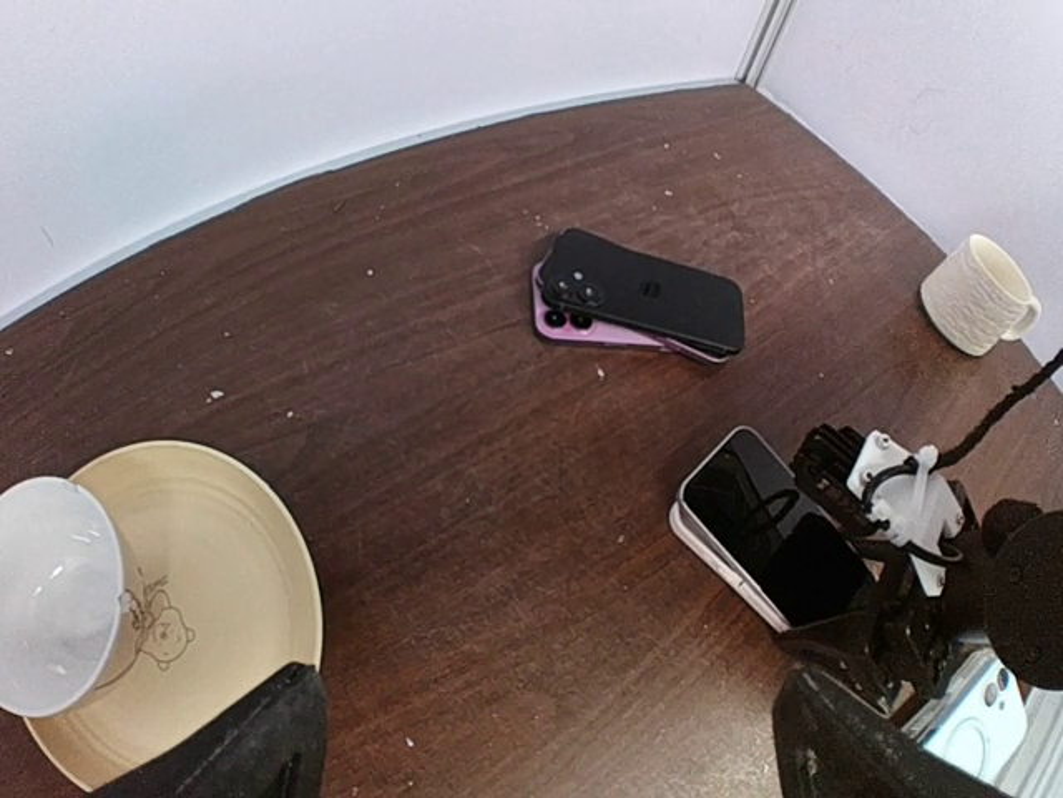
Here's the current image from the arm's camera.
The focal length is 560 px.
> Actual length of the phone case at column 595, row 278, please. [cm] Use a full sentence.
End to end, the phone case at column 595, row 278 spans about 14.7 centimetres.
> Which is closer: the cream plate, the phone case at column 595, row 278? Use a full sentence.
In the comparison between the cream plate and the phone case at column 595, row 278, the closer to the camera is the cream plate.
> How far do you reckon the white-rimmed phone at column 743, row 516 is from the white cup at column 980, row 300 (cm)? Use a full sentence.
A straight line from the white-rimmed phone at column 743, row 516 to the white cup at column 980, row 300 would be 35.6 centimetres long.
